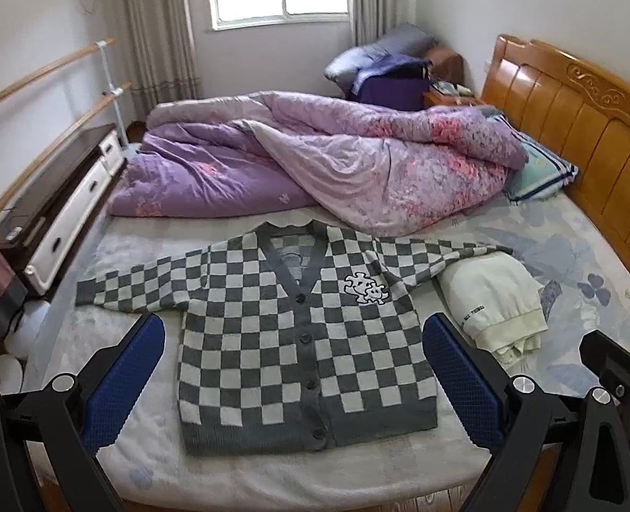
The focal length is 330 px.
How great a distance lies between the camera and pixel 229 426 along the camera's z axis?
591 millimetres

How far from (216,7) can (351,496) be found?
362.0 centimetres

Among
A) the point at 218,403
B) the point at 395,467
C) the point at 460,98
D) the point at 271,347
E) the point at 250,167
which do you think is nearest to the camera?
the point at 395,467

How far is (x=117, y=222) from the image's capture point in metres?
1.042

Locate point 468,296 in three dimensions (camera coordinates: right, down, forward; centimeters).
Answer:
(39.1, 11.1, 75.8)

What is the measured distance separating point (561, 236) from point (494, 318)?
602mm

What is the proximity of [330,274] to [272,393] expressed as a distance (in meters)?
0.369

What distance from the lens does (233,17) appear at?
2553 mm

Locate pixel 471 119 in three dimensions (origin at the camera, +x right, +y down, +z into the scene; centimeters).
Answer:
(58.0, -47.9, 100.4)

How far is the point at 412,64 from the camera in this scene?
202.4 cm

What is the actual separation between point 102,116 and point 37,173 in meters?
0.921

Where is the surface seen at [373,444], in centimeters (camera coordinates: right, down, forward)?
(12.2, 38.6, 57.3)

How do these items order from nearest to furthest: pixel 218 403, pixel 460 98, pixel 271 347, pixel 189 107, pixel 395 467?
pixel 395 467
pixel 218 403
pixel 271 347
pixel 189 107
pixel 460 98

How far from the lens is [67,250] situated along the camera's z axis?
152.3cm

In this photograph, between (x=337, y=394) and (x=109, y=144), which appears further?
(x=109, y=144)

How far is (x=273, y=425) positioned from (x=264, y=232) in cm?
59.4

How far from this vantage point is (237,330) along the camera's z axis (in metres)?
0.762

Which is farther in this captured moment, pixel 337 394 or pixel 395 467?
pixel 337 394

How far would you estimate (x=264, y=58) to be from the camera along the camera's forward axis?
2763 millimetres

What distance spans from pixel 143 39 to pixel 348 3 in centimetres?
207.0

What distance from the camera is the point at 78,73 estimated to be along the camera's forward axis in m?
1.863

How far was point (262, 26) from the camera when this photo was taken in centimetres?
255.1

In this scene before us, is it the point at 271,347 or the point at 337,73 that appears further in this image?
the point at 337,73
